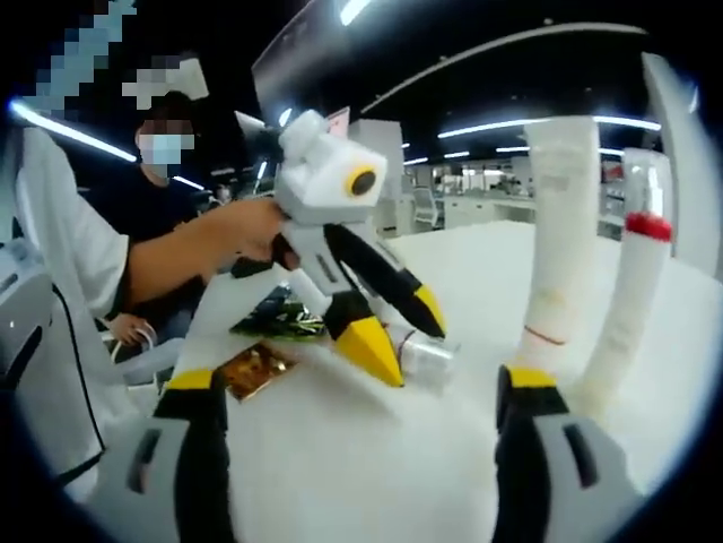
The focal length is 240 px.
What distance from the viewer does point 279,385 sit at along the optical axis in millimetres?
168

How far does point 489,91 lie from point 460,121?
1.45 metres

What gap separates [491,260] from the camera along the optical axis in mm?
421

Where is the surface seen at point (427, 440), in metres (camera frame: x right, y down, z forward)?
(0.040, 0.102, 0.112)

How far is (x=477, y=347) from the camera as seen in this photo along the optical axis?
0.624 feet

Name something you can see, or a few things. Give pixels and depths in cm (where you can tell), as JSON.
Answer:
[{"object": "slim bottle", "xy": [633, 294]}, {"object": "shiny brown sachet", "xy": [254, 370], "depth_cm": 18.1}, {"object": "white tube", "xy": [562, 232], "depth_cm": 10.9}, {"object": "green packet", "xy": [282, 322], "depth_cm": 26.0}]

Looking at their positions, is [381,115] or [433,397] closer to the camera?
[433,397]

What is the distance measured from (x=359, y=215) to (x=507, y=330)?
0.610 ft

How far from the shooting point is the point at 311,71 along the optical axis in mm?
588

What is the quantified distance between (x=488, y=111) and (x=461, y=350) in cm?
517.5

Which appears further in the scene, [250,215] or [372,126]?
[372,126]

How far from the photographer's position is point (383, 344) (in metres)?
0.14

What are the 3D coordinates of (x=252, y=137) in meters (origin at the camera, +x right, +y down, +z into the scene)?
(-0.692, -0.846, 1.236)

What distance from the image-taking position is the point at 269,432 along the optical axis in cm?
12.2

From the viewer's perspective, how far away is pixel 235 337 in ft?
0.78

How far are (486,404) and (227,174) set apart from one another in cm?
629.9

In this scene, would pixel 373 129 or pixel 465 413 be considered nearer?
pixel 465 413

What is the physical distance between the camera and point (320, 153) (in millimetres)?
145
